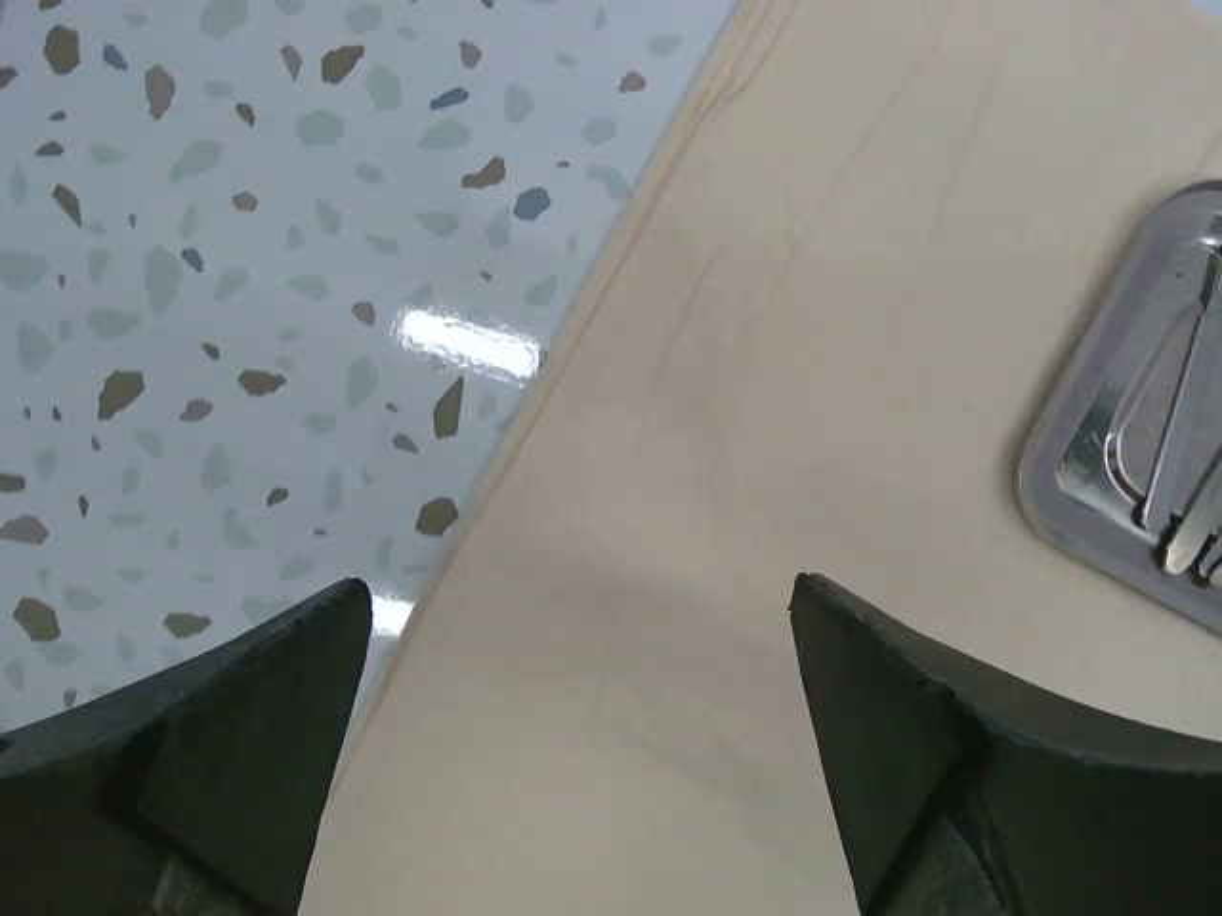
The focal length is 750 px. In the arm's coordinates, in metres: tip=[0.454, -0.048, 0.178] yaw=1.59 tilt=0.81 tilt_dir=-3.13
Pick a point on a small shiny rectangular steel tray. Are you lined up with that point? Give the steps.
Small shiny rectangular steel tray: pixel (1121, 457)
Where the gripper would land if lowered vertically: (595, 508)
Gap right in the image ≈ 0.220 m
Gap up in the image ≈ 0.023 m
Image right, in the arm's axes = (cos(yaw), sin(yaw)) = (cos(1.59), sin(1.59)) = (-0.019, 1.000)
Image up, in the arm's axes = (-sin(yaw), cos(yaw)) = (-1.000, -0.019)
Move = gap right × image right + gap up × image up = 0.220 × (-0.019, 1.000) + 0.023 × (-1.000, -0.019) = (-0.027, 0.220) m
Goal = tip + move = (0.454, -0.048) + (-0.027, 0.220) = (0.427, 0.172) m
Length of the move = √((-0.027)² + 0.220²) = 0.222 m
Lined up (within 0.02 m)? 0.222 ≥ 0.02, so no
